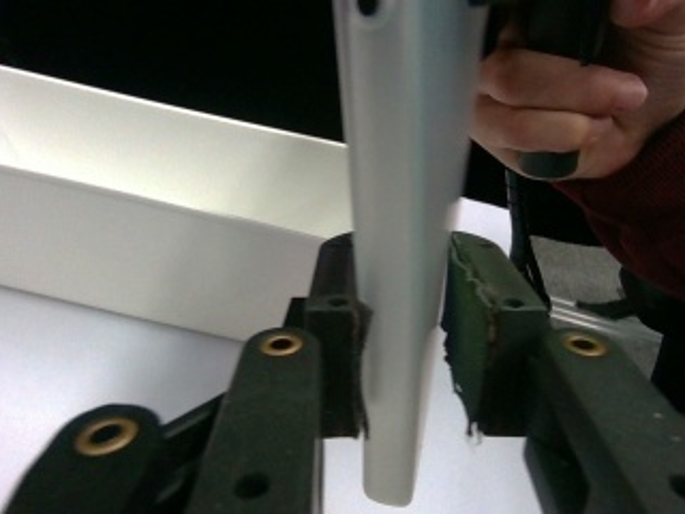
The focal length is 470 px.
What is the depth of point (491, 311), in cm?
7.8
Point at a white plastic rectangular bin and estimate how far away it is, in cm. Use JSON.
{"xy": [135, 208], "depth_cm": 21.5}
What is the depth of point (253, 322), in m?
0.257
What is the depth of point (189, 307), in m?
0.256
